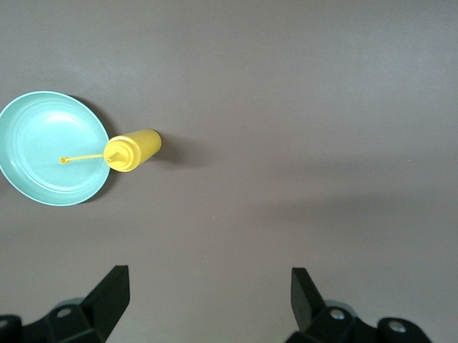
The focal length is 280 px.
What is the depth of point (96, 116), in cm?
45.4
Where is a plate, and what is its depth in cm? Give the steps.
Position in the image: (46, 126)
Edges: (54, 92), (54, 205)
Apparent span = 205 - 92 = 113 px
Real span: about 19.7 cm
Distance = focal length * real span / apparent span = 280 * 19.7 / 113 = 48.8 cm
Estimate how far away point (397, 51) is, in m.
0.468
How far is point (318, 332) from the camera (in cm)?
9.2
